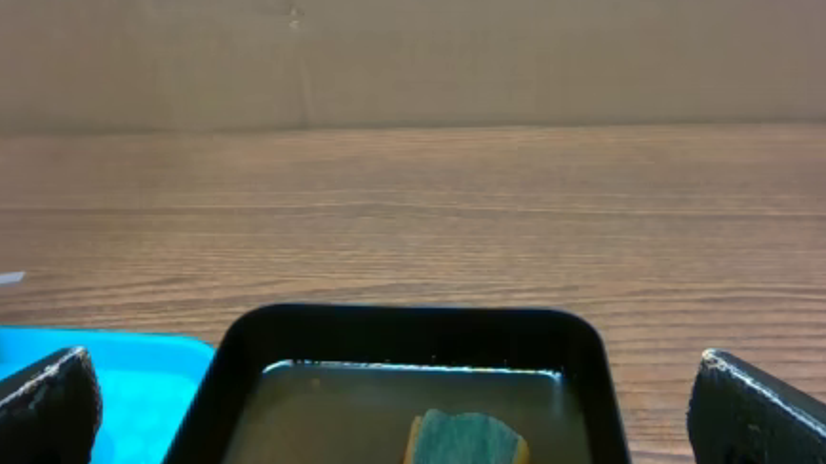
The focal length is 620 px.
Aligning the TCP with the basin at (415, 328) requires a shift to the right.
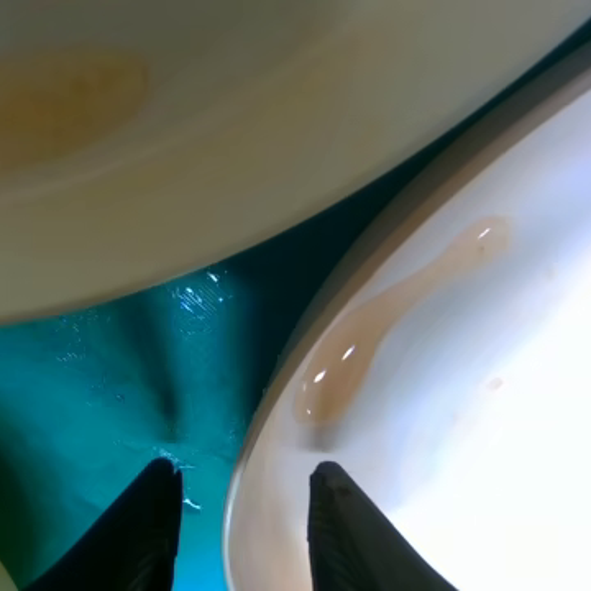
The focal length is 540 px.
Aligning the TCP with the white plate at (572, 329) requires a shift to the right.
